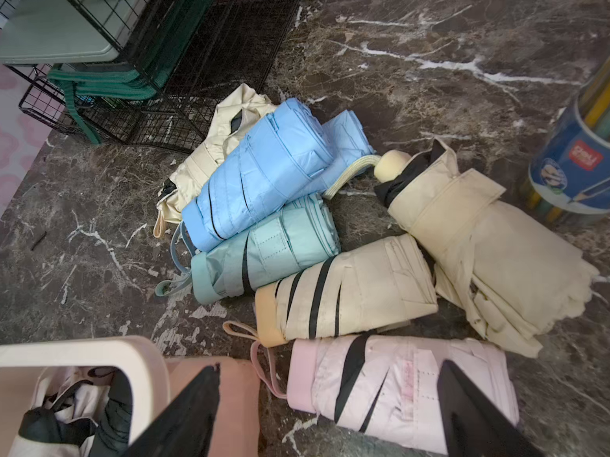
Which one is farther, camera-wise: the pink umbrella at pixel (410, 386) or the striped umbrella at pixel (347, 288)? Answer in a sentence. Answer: Seen from the camera, of the pink umbrella at pixel (410, 386) and the striped umbrella at pixel (347, 288) the further one is the striped umbrella.
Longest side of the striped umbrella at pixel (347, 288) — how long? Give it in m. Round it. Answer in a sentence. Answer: The longest side of the striped umbrella at pixel (347, 288) is approximately 0.16 m.
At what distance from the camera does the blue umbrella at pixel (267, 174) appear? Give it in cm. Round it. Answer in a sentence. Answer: The depth of the blue umbrella at pixel (267, 174) is 23 cm.
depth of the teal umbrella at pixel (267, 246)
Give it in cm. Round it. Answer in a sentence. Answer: Looking through the camera, the teal umbrella at pixel (267, 246) is about 25 cm away.
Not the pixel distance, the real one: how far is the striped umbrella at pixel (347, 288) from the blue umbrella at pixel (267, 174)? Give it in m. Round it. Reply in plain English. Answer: Straight-line distance, the striped umbrella at pixel (347, 288) to the blue umbrella at pixel (267, 174): 0.11 m.
